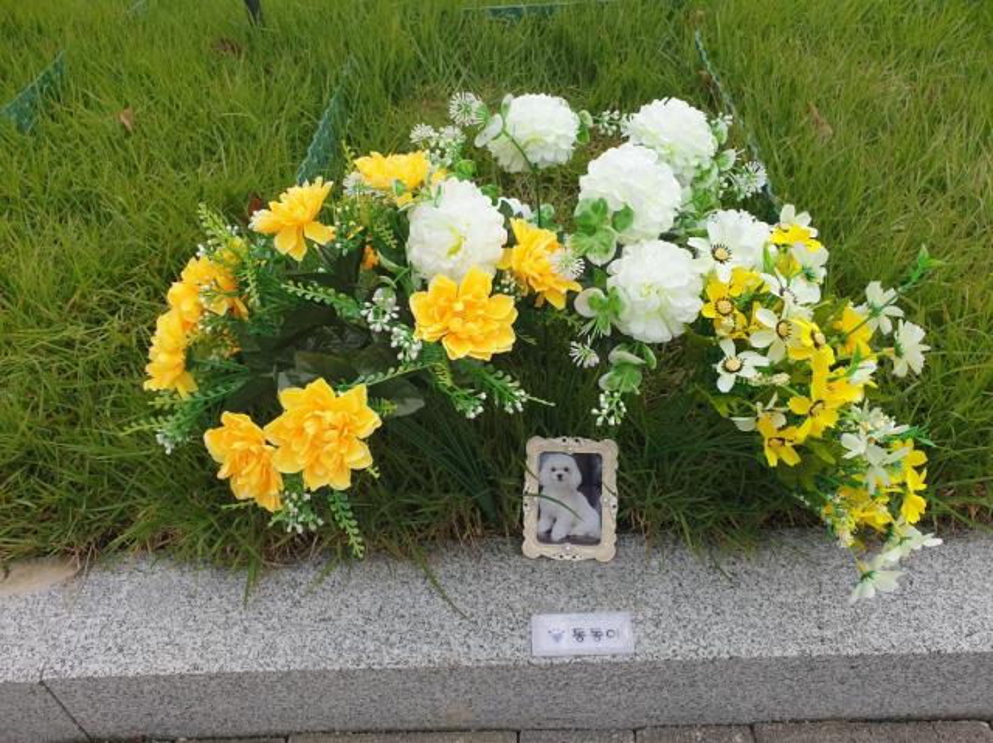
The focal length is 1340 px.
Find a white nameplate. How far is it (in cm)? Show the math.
Pixel: (582, 633)
Edges: (531, 635), (633, 633)
Span in the image = sqrt((633 - 531)^2 + (635 - 633)^2) = 102 px
True span: about 8.1 cm
Depth = focal length * true span / span in the image = 1340 * 8.1 / 102 = 106.4 cm
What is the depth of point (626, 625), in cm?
105.5
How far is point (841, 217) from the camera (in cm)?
126.5
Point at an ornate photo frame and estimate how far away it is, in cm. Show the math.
Pixel: (604, 498)
Edges: (571, 438), (571, 559)
Span in the image = 559 - 438 = 121 px
True span: about 9.8 cm
Depth = focal length * true span / span in the image = 1340 * 9.8 / 121 = 108.5 cm
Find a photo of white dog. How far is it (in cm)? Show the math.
Pixel: (568, 500)
Edges: (563, 455), (573, 542)
Span in the image = sqrt((573 - 563)^2 + (542 - 455)^2) = 88 px
True span: about 7.1 cm
Depth = focal length * true span / span in the image = 1340 * 7.1 / 88 = 108.1 cm
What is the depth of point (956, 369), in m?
1.118
